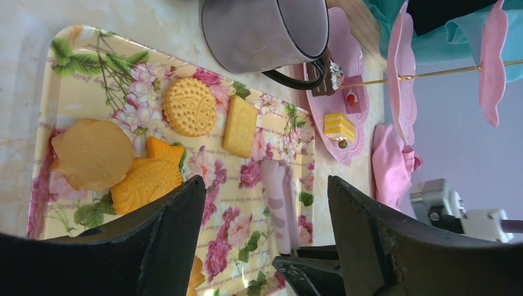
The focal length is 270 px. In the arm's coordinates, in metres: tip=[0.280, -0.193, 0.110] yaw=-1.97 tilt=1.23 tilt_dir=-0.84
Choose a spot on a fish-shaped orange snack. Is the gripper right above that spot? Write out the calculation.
Fish-shaped orange snack: at (153, 177)
Where the gripper would land: (172, 184)
Offset right in the picture: about -0.025 m
Offset up in the picture: about 0.003 m
Picture right, in the arm's axes = (cos(yaw), sin(yaw)) = (cos(-1.97), sin(-1.97)) = (-0.389, -0.921)
Picture up, in the arm's axes = (-sin(yaw), cos(yaw)) = (0.921, -0.389)
Move = offset right * picture right + offset up * picture up = -0.025 * (-0.389, -0.921) + 0.003 * (0.921, -0.389) = (0.012, 0.022) m
Goal = tip + move = (0.280, -0.193) + (0.012, 0.022) = (0.292, -0.171) m
Length of the move = sqrt(0.012^2 + 0.022^2) = 0.025 m
Lined up (within 0.02 m)? 0.025 >= 0.02, so no
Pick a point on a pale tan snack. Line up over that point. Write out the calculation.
Pale tan snack: at (93, 146)
Where the gripper would land: (172, 184)
Offset right in the picture: about -0.063 m
Offset up in the picture: about 0.020 m
Picture right, in the arm's axes = (cos(yaw), sin(yaw)) = (cos(-1.97), sin(-1.97)) = (-0.389, -0.921)
Picture up, in the arm's axes = (-sin(yaw), cos(yaw)) = (0.921, -0.389)
Move = offset right * picture right + offset up * picture up = -0.063 * (-0.389, -0.921) + 0.020 * (0.921, -0.389) = (0.043, 0.050) m
Goal = tip + move = (0.280, -0.193) + (0.043, 0.050) = (0.323, -0.143) m
Length of the move = sqrt(0.043^2 + 0.050^2) = 0.066 m
Lined up to begin with (within 0.02 m)? 0.066 >= 0.02, so no
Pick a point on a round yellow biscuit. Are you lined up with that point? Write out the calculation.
Round yellow biscuit: at (189, 103)
Where the gripper would land: (172, 184)
Offset right in the picture: about 0.003 m
Offset up in the picture: about 0.063 m
Picture right, in the arm's axes = (cos(yaw), sin(yaw)) = (cos(-1.97), sin(-1.97)) = (-0.389, -0.921)
Picture up, in the arm's axes = (-sin(yaw), cos(yaw)) = (0.921, -0.389)
Move = offset right * picture right + offset up * picture up = 0.003 * (-0.389, -0.921) + 0.063 * (0.921, -0.389) = (0.057, -0.027) m
Goal = tip + move = (0.280, -0.193) + (0.057, -0.027) = (0.337, -0.220) m
Length of the move = sqrt(0.057^2 + (-0.027)^2) = 0.063 m
Lined up (within 0.02 m)? 0.063 >= 0.02, so no
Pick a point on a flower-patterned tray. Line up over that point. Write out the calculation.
Flower-patterned tray: at (110, 76)
Where the gripper would land: (172, 184)
Offset right in the picture: about -0.052 m
Offset up in the picture: about 0.070 m
Picture right, in the arm's axes = (cos(yaw), sin(yaw)) = (cos(-1.97), sin(-1.97)) = (-0.389, -0.921)
Picture up, in the arm's axes = (-sin(yaw), cos(yaw)) = (0.921, -0.389)
Move = offset right * picture right + offset up * picture up = -0.052 * (-0.389, -0.921) + 0.070 * (0.921, -0.389) = (0.085, 0.021) m
Goal = tip + move = (0.280, -0.193) + (0.085, 0.021) = (0.365, -0.172) m
Length of the move = sqrt(0.085^2 + 0.021^2) = 0.088 m
Lined up to begin with (within 0.02 m)? 0.088 >= 0.02, so no
